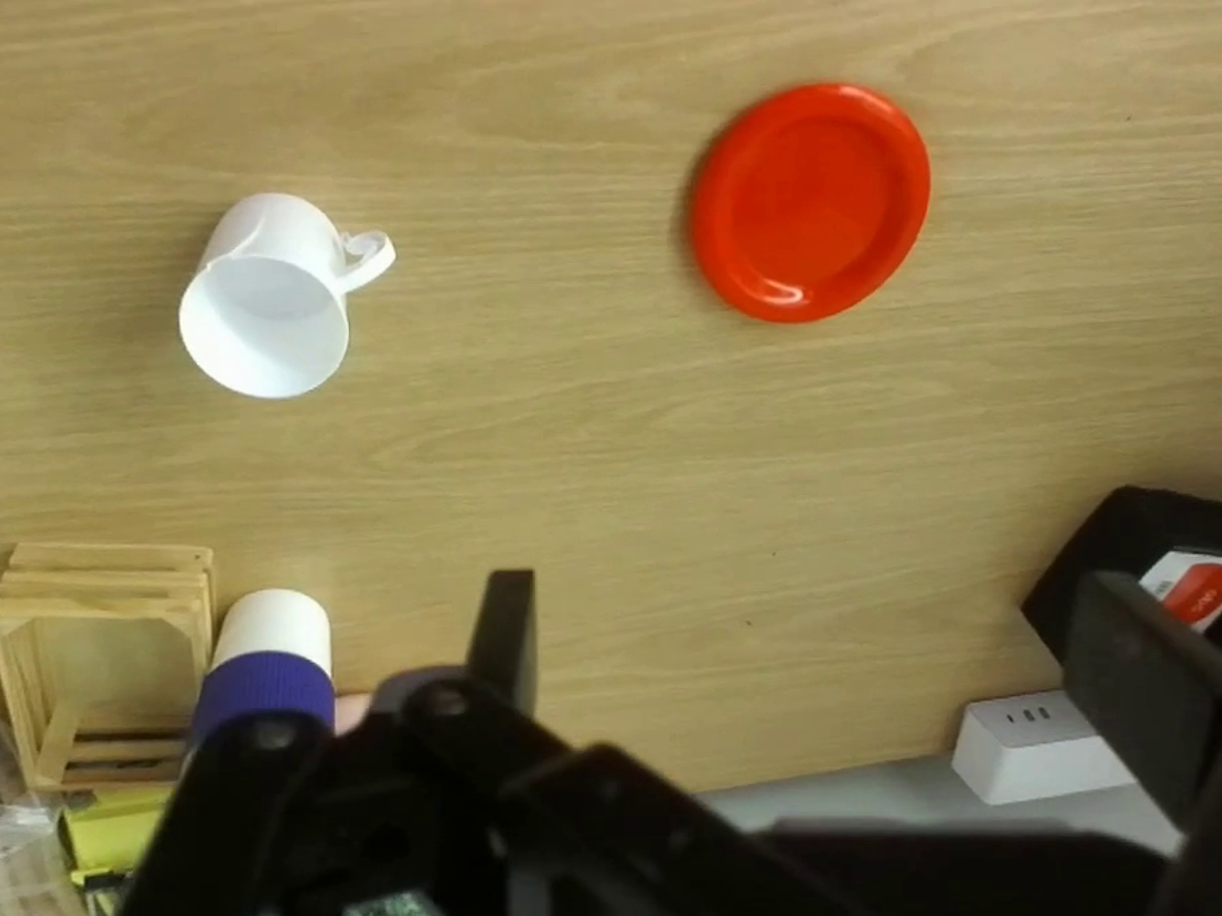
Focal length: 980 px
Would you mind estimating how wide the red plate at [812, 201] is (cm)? 13.4
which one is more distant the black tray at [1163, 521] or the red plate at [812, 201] black tray
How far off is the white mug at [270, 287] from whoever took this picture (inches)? 17.4
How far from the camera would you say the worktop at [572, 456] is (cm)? 61.5
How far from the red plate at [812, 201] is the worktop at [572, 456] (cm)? 20.8
